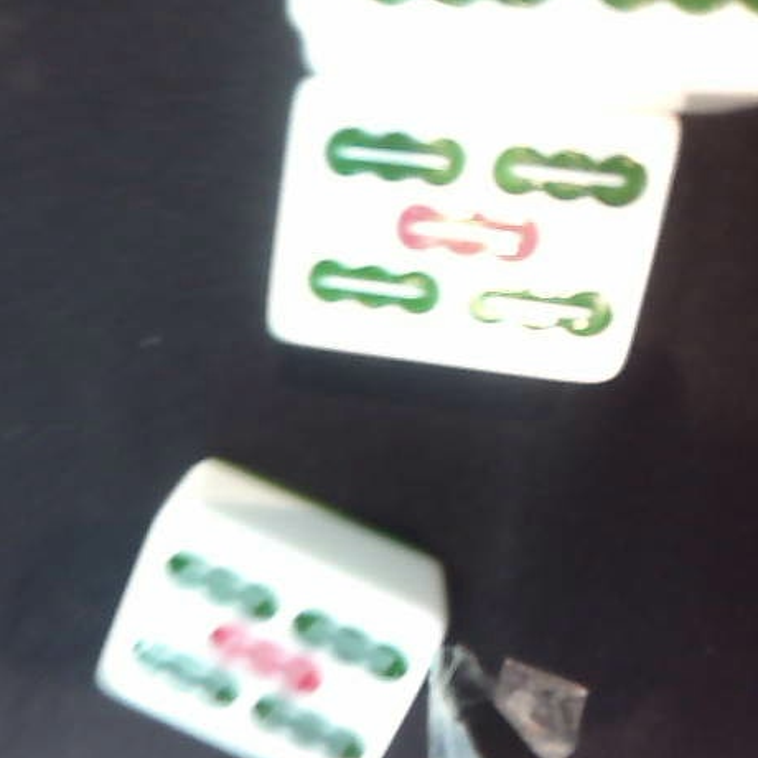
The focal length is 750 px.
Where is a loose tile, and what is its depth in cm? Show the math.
Pixel: (272, 633)
Edges: (135, 564), (416, 696)
Apparent size = sqrt((416 - 135)^2 + (696 - 564)^2) = 310 px
Actual size ≈ 4.5 cm
Depth = focal length * actual size / apparent size = 750 * 4.5 / 310 = 10.9 cm
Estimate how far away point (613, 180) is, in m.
0.09
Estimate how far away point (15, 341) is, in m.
0.13
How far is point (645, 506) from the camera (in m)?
0.12
